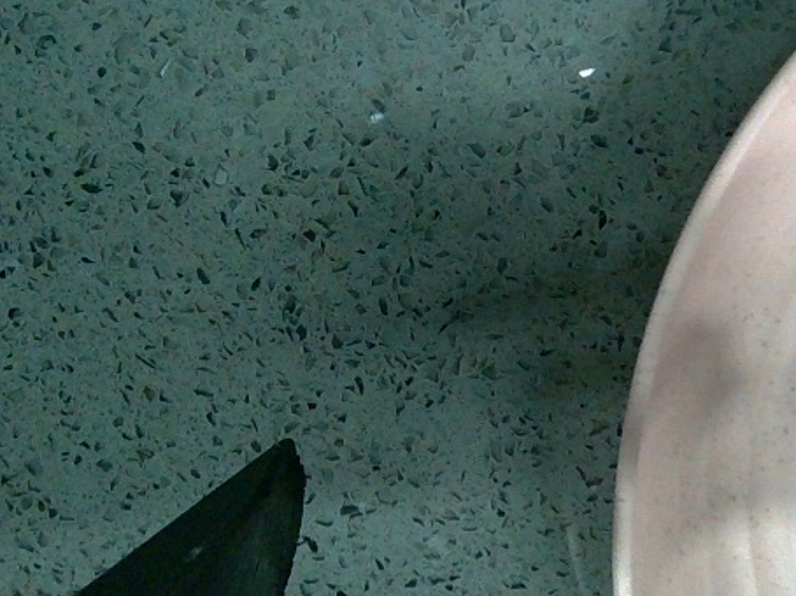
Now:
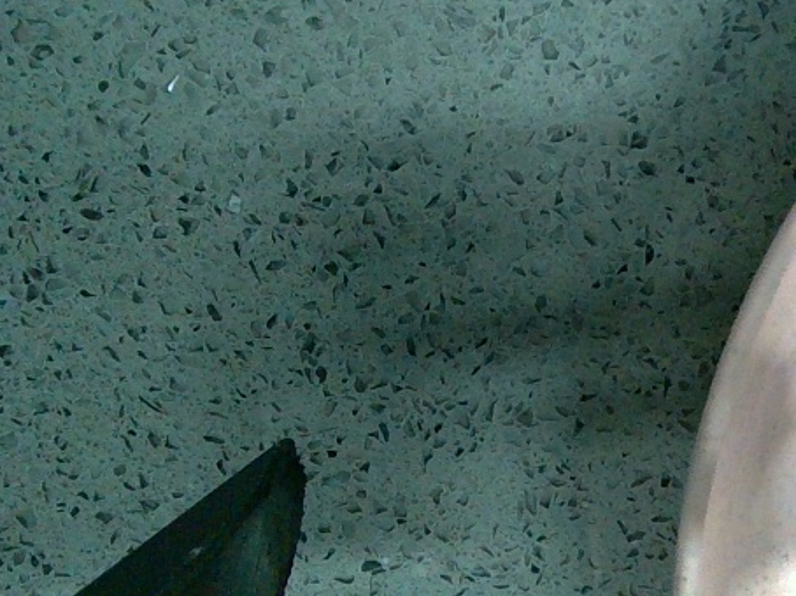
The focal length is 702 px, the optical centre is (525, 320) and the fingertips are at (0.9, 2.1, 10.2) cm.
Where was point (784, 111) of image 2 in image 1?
[726, 86]
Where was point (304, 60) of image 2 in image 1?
[283, 46]
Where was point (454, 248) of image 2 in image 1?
[422, 215]
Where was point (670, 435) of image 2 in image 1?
[625, 387]
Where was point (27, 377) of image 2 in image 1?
[34, 337]
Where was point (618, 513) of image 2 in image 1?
[577, 460]
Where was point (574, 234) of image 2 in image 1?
[532, 201]
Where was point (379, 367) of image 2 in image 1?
[354, 325]
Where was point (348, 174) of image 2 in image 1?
[324, 149]
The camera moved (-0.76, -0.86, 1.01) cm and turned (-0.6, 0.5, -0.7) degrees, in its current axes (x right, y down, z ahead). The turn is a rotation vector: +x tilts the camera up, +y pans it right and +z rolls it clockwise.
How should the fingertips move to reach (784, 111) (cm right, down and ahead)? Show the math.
In image 1: (726, 86)
Lens distortion: small
Without the rotation = (726, 86) rotated by (0.6, -0.5, 0.7) degrees = (723, 81)
Shift in x = 723 - 784 = -61 px
Pixels from centre = 723 - 525 = 198 px
Depth = (focal length * move right - pixels from centre * move ahead) / shift = (702 * (-0.76) - 198 * 1.01) / (-61) = (-533.52 - 199.98) / (-61) = -733.5 / (-61) = 12.0 cm
Right of the camera = (x - centre x) * depth / focal length = (784 - 525) * 12.0 / 702 = 4.4 cm
Down from the camera = (y - centre y) * depth / focal length = (111 - 320) * 12.0 / 702 = -3.6 cm
From the fingertips = (right, down, depth) - fingertips = (4.4, -3.6, 12.0) - (0.9, 2.1, 10.2) = (3.5, -5.7, 1.8) cm
Would closing now pinch that exact spot? no
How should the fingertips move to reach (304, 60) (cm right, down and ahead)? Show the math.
In image 1: (283, 46)
Lens distortion: small
Without the rotation = (283, 46) rotated by (0.6, -0.5, 0.7) degrees = (279, 34)
Shift in y = 34 - 60 = -26 px
Pixels from centre = 34 - 320 = -286 px
Depth = (focal length * move down - pixels from centre * move ahead) / shift = (702 * (-0.86) - (-286) * 1.01) / (-26) = (-603.72 - (-288.86)) / (-26) = -314.86 / (-26) = 12.1 cm
Right of the camera = (x - centre x) * depth / focal length = (304 - 525) * 12.1 / 702 = -3.8 cm
Down from the camera = (y - centre y) * depth / focal length = (60 - 320) * 12.1 / 702 = -4.5 cm
From the fingertips = (right, down, depth) - fingertips = (-3.8, -4.5, 12.1) - (0.9, 2.1, 10.2) = (-4.7, -6.6, 1.9) cm
Would closing now pinch that exact spot? no
